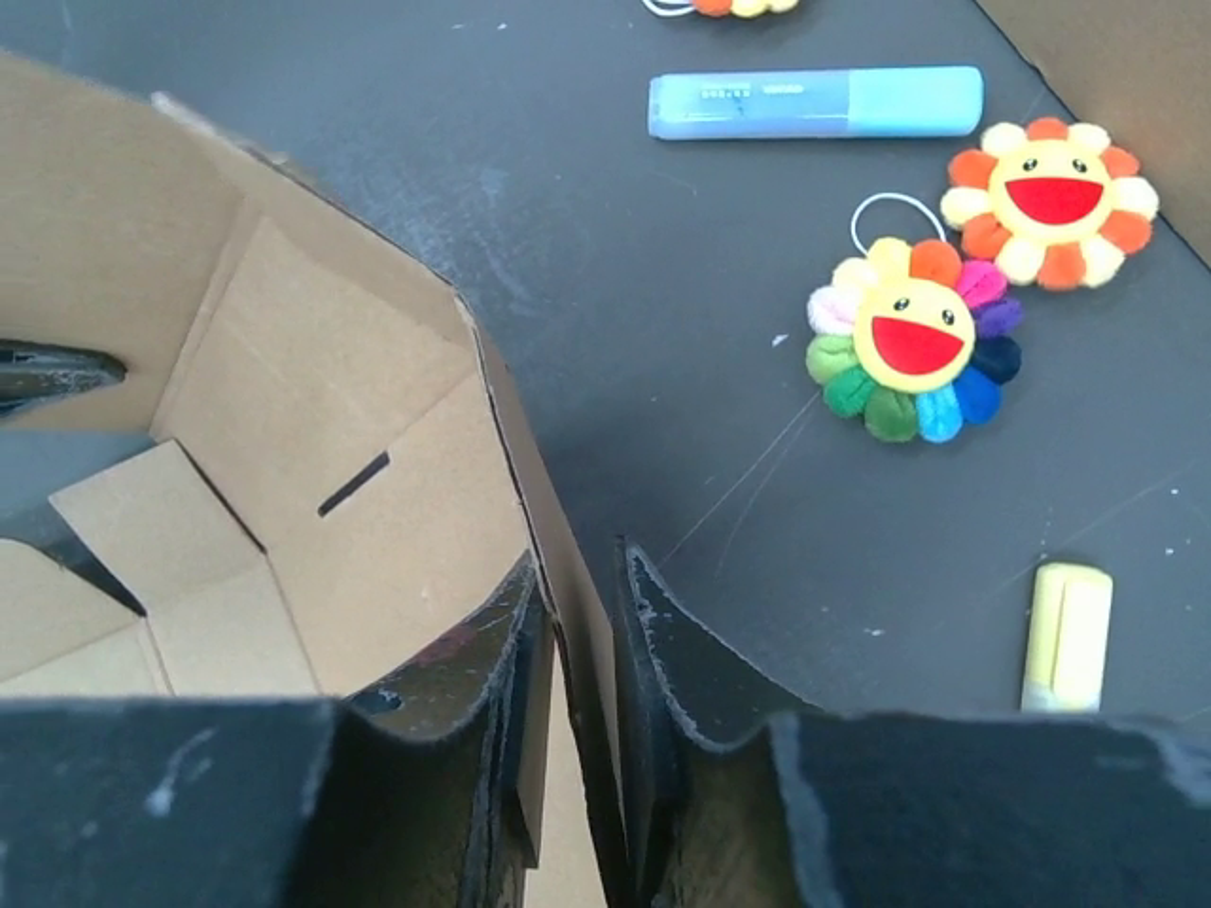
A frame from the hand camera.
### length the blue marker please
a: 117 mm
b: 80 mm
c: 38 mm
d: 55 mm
a

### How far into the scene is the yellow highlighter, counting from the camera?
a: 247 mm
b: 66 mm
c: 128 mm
a

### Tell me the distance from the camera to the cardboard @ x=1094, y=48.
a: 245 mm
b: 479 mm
a

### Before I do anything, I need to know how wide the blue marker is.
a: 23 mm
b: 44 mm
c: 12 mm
a

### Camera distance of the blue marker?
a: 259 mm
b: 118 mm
a

